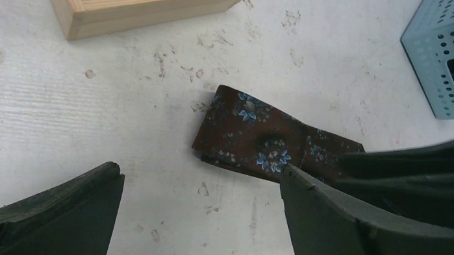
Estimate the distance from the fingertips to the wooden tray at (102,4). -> 119 millimeters.
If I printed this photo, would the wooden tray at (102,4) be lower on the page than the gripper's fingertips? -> No.
